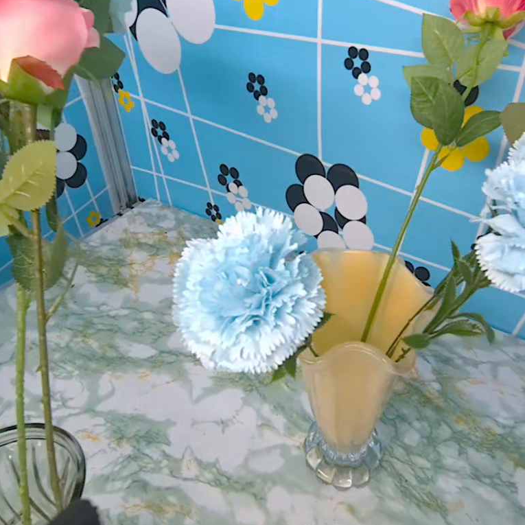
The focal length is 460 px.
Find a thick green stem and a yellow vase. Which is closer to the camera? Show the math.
Thick green stem: pixel (381, 293), depth ≈ 44.9 cm
Yellow vase: pixel (349, 372), depth ≈ 37.5 cm
Comparison: 37.5 < 44.9
Answer: yellow vase
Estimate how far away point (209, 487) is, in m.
0.502
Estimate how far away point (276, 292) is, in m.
0.205
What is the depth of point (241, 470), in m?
0.519
